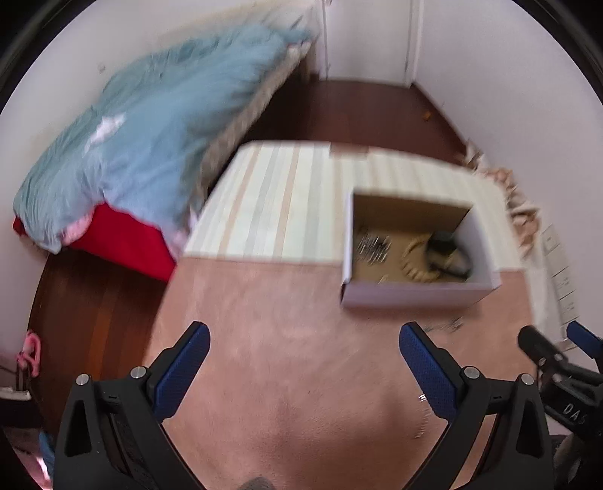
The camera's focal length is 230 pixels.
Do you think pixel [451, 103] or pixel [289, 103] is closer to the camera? Pixel [451, 103].
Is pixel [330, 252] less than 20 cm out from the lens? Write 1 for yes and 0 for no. 0
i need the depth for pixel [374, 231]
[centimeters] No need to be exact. Approximately 31 cm.
